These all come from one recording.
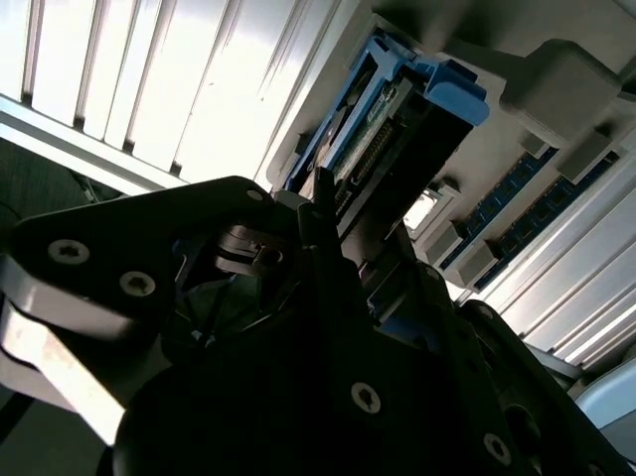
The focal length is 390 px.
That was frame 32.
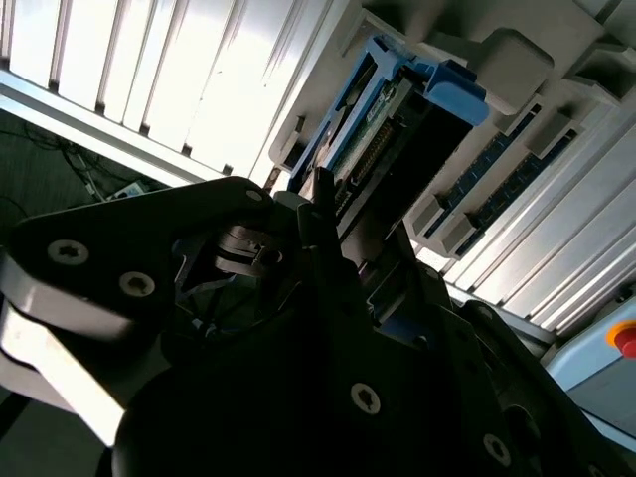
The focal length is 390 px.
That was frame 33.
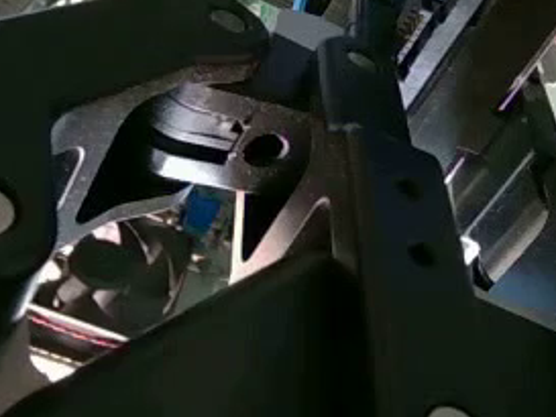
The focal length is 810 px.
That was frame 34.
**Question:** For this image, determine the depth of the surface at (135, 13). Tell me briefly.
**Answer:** Maybe 10.2 centimeters.

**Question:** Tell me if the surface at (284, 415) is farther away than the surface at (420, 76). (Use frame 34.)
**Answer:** no

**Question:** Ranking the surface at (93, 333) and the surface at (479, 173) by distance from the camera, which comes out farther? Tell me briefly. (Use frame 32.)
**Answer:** The surface at (479, 173), it's more distant.

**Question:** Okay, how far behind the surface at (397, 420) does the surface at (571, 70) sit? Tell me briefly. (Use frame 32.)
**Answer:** Depth difference is 6.2 centimeters.

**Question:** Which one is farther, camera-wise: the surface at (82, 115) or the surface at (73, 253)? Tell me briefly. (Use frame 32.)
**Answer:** The surface at (82, 115) is the more distant one.

